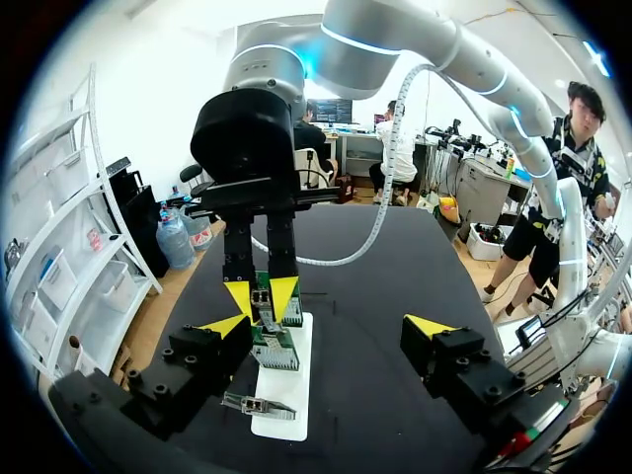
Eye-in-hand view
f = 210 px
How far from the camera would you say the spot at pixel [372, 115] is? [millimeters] 2371 mm
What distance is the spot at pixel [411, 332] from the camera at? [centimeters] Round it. 9 cm
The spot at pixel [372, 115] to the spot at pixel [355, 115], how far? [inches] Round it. 9 in
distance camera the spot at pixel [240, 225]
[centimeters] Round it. 18 cm
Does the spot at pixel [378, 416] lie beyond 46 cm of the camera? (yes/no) no
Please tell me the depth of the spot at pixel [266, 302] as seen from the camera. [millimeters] 162 mm
